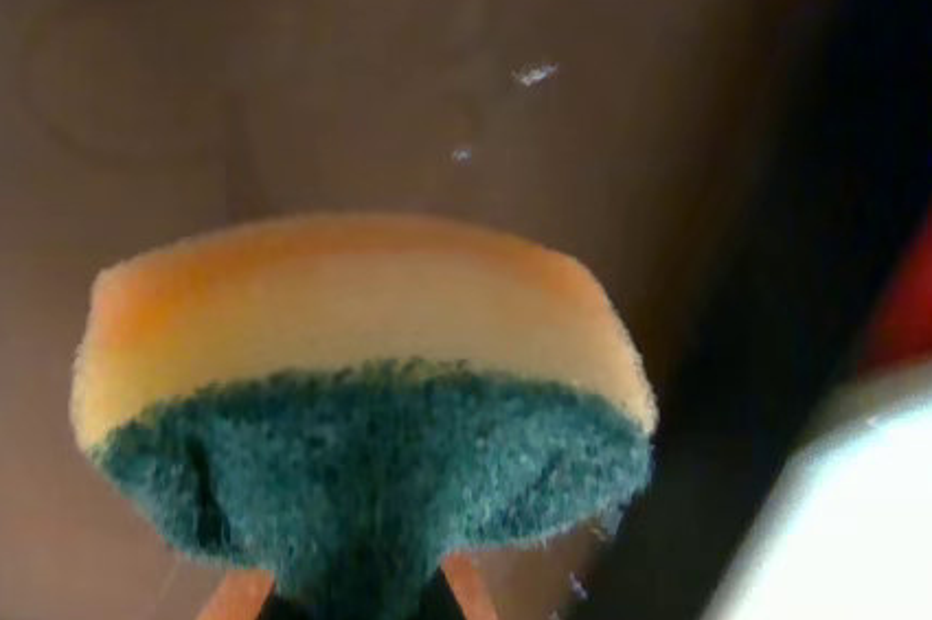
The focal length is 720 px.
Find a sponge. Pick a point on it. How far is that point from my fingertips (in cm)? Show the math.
Where the fingertips would meet: at (360, 551), depth ≈ 9.5 cm
Sponge: at (362, 406), depth ≈ 6.4 cm
Ahead = object depth − fingertip depth = 6.4 − 9.5 = -3.1 cm
Right of the fingertips ≈ 0.1 cm
Down from the fingertips ≈ -2.4 cm
Total distance = √(ahead² + right² + down²) = √((-3.1)² + 0.1² + (-2.4)²) = 3.9 cm
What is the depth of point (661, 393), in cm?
15.8
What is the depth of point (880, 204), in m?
0.113
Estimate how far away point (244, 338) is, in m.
0.066
